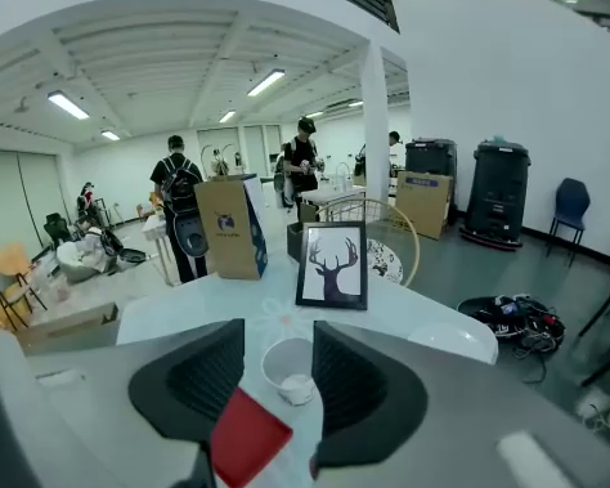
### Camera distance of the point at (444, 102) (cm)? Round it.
Its depth is about 188 centimeters.

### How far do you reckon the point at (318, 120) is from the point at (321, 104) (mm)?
Around 482 millimeters.

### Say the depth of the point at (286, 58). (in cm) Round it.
229 centimeters or so.

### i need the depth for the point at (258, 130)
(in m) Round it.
It's 4.55 meters away.

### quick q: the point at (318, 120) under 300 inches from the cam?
Yep

